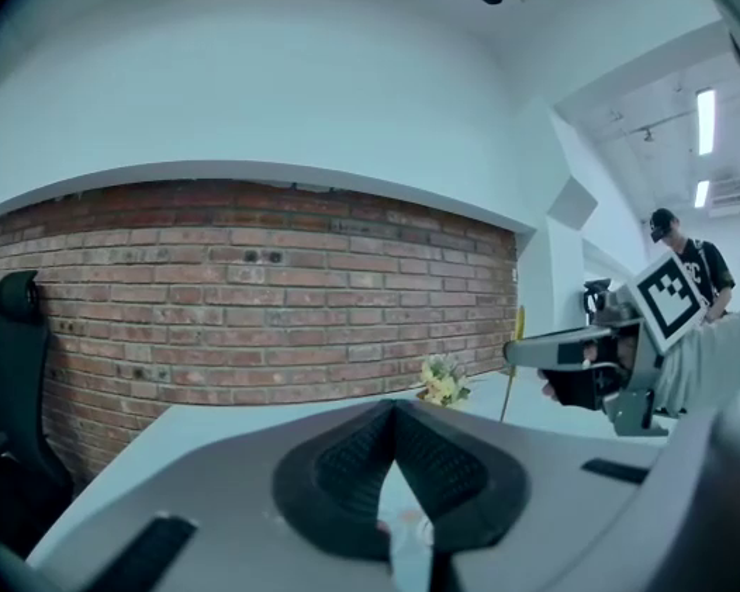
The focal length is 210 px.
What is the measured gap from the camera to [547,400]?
48.8cm

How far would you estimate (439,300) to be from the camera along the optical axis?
768mm

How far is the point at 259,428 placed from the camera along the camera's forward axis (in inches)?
18.03

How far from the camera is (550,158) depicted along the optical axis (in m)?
0.667

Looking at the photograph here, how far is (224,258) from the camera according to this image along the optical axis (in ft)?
1.865

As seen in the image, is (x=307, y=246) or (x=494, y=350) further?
(x=494, y=350)

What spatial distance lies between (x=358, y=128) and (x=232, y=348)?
746 millimetres

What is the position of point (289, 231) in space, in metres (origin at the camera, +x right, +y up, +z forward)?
(-0.249, 0.197, 0.625)

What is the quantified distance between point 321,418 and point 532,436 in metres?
0.089

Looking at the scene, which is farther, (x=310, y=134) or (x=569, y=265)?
(x=569, y=265)

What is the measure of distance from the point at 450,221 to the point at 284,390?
85.8 centimetres

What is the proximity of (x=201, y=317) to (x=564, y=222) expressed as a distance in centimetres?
154.9

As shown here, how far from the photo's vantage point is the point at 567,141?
0.636m

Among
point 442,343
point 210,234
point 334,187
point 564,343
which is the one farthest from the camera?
point 442,343

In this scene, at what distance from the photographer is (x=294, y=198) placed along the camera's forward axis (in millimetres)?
631

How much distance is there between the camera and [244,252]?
0.586 meters

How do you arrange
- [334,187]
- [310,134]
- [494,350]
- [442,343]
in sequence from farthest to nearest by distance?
[494,350]
[442,343]
[334,187]
[310,134]

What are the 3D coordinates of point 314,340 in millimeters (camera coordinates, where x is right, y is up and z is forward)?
(-169, -135, 632)

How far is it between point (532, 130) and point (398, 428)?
1.357m

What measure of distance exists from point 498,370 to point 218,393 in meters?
1.090

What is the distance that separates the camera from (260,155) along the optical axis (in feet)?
1.559

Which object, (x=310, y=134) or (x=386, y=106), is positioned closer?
(x=310, y=134)

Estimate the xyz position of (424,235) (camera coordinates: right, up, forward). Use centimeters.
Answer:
(20.0, 22.9, 76.1)
